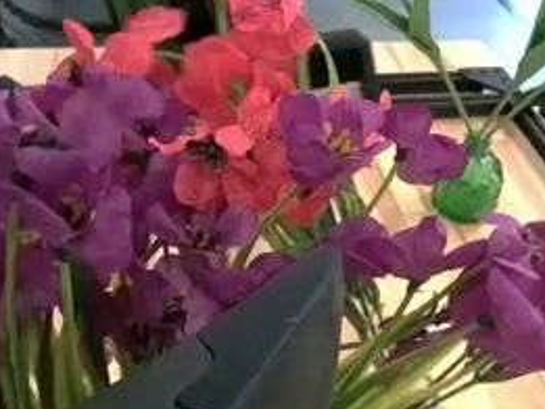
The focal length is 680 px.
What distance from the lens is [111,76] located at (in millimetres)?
215

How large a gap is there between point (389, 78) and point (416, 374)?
0.65 metres

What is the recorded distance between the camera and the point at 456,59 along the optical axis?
861mm

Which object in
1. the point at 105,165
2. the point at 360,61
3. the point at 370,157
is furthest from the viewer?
the point at 360,61

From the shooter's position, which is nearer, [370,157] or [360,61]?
[370,157]

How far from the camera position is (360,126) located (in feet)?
0.58

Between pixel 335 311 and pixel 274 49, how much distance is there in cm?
13.6

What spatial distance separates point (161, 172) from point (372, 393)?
0.272ft

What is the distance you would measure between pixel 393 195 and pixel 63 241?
1.796ft

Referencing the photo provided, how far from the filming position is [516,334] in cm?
15.0

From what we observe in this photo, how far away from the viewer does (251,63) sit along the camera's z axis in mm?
216

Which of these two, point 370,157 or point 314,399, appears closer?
point 314,399

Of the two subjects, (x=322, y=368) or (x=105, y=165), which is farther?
(x=105, y=165)

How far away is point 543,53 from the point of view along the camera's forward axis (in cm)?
46.1

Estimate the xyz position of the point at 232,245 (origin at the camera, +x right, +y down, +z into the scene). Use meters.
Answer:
(-0.009, 0.010, 0.185)

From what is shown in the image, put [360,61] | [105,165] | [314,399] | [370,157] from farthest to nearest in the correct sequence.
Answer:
[360,61] > [370,157] > [105,165] > [314,399]

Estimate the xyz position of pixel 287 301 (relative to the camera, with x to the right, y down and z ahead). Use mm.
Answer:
(2, 12, 86)

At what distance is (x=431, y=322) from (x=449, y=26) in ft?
9.12

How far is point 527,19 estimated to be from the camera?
2826 mm

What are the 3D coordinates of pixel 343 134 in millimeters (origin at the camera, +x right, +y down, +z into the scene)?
(19, -18, 176)

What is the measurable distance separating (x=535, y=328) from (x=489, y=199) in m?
0.50

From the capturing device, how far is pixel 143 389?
0.223 ft

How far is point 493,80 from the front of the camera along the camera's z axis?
31.17 inches
